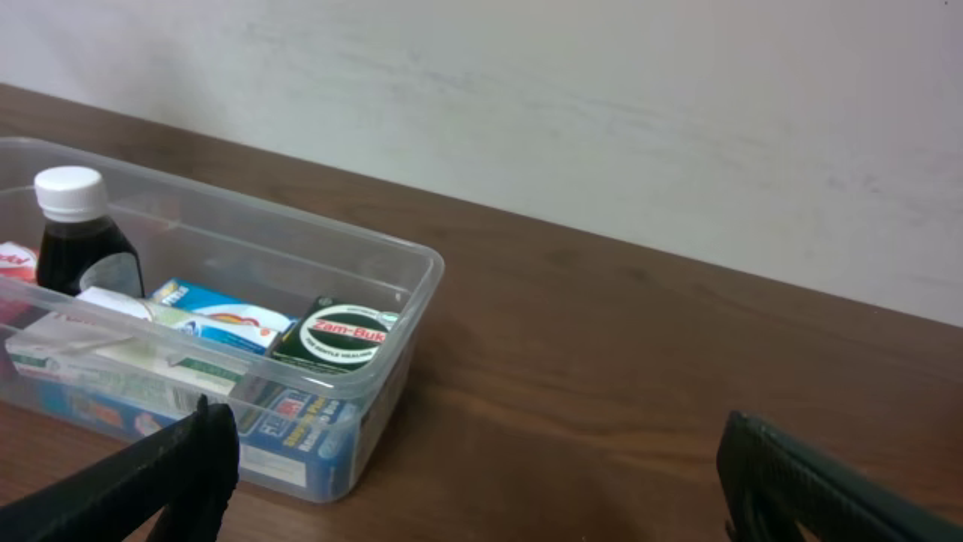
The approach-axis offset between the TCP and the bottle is 19.5cm.
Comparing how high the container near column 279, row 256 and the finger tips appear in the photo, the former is higher.
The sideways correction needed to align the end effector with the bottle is 23.6cm to the left.
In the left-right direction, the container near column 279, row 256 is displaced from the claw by 14.0cm to the left.
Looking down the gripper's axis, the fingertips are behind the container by 24.1cm.
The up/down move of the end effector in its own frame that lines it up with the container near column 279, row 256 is 6.3cm down.
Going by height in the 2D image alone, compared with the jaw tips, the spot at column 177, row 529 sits lower.
